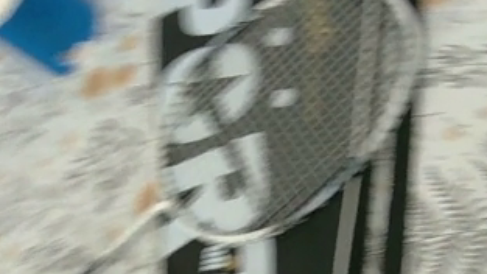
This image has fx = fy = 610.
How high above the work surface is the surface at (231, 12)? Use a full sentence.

Relative to the work surface, the height of the surface at (231, 12) is 1.6 centimetres.

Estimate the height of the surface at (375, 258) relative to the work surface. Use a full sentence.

The surface at (375, 258) is 0.0 centimetres above the work surface.

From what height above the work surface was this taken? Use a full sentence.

The lens's height over the work surface is 37.9 centimetres.

